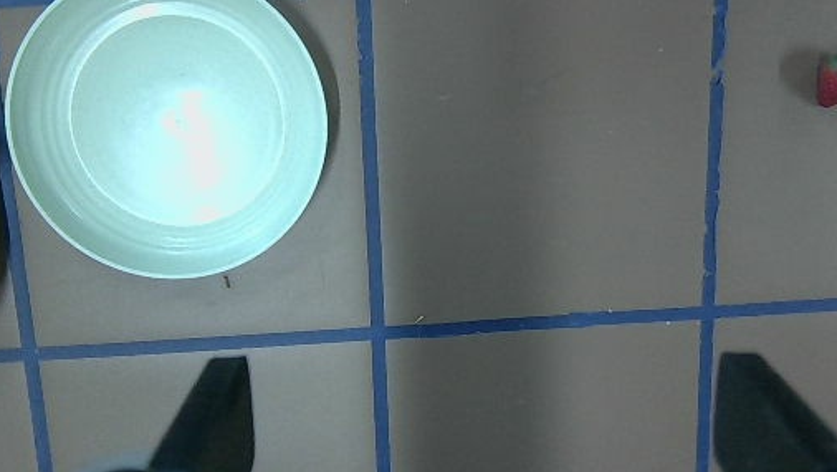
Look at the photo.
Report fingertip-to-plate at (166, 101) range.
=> 15.4 in
